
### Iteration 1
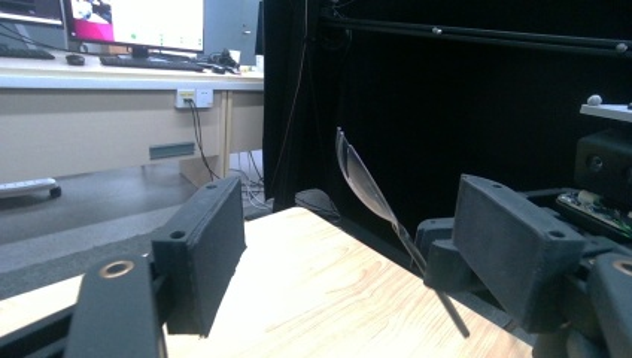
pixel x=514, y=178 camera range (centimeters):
107
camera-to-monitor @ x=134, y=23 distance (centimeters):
151
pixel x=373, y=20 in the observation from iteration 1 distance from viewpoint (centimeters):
127

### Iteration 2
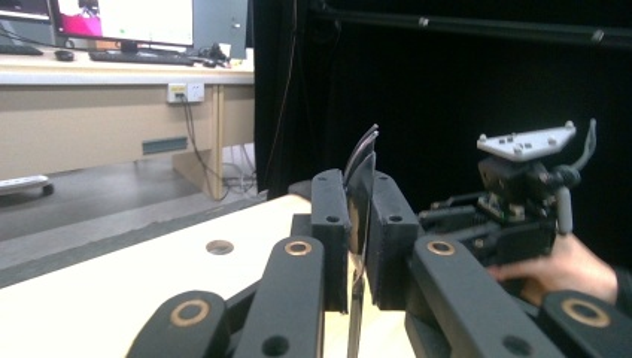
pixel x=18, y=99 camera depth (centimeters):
111
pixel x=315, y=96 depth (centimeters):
158
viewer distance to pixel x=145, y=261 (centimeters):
50
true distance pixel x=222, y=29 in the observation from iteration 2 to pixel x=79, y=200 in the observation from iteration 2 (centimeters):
326
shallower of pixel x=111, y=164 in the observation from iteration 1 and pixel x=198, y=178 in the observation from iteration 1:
pixel x=111, y=164 in the observation from iteration 1
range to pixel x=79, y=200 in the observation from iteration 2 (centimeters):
165
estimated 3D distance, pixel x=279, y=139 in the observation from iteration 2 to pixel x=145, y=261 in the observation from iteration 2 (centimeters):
111
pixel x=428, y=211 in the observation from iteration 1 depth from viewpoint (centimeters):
132
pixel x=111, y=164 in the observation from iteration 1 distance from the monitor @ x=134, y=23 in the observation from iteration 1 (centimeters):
69
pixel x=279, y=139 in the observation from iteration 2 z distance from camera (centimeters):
157
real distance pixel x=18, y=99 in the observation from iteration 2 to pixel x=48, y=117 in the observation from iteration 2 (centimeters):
10
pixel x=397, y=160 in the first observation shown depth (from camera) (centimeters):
139
